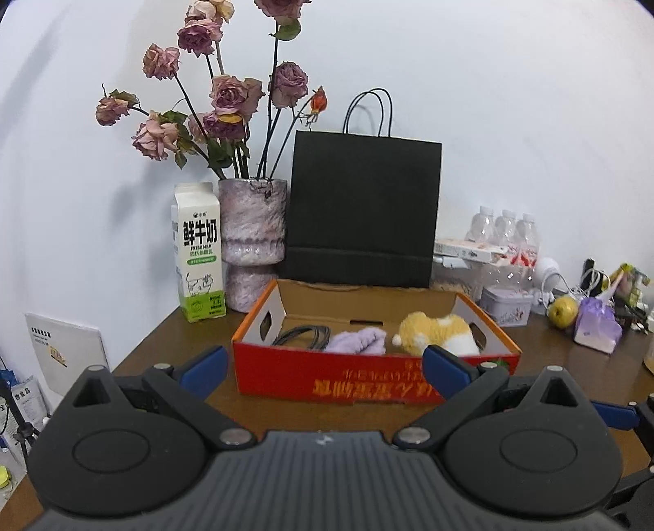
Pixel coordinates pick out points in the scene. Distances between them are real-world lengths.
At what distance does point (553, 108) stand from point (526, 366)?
638 mm

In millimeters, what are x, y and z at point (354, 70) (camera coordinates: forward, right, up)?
(530, 60, 419)

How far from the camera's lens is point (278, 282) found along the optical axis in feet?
1.701

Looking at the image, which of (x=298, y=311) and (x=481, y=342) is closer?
(x=481, y=342)

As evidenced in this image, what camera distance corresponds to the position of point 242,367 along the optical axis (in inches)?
12.19

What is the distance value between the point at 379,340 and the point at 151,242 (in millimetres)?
556

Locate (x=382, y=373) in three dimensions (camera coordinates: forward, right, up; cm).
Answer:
(30.2, 6.0, -10.5)

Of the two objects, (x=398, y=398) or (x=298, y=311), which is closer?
(x=398, y=398)

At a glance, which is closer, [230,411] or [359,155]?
[230,411]

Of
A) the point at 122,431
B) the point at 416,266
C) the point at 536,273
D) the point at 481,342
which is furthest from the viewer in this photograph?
the point at 536,273

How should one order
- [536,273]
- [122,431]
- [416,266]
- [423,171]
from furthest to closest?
[536,273] > [416,266] > [423,171] > [122,431]

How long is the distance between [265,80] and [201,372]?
2.021 feet

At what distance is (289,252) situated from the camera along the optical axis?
52.0 centimetres

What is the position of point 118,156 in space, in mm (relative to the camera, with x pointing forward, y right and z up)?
(570, -495, 278)

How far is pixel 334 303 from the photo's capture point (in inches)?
20.68

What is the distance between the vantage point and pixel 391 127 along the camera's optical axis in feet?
1.855

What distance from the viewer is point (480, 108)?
0.543m

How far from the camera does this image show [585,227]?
609 mm

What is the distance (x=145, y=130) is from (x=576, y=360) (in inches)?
30.86

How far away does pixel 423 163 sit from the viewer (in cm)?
47.0

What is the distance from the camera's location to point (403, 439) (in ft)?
0.191

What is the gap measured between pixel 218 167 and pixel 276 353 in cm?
33.4

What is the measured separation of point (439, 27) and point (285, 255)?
622 millimetres
